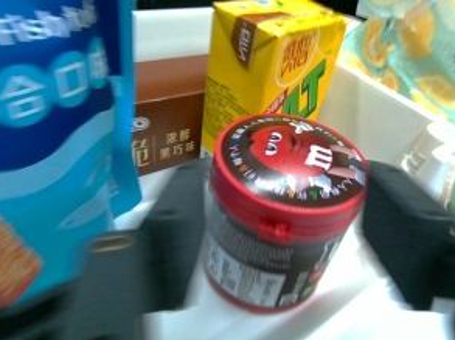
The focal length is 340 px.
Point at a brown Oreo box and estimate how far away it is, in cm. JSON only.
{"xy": [166, 126], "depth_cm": 20.3}
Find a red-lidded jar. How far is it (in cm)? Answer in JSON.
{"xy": [288, 176], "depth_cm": 9.4}
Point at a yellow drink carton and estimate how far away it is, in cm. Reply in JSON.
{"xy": [277, 38], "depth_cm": 14.7}
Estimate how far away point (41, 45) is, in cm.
9.4
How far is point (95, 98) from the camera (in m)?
0.116
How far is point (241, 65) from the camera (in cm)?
16.4
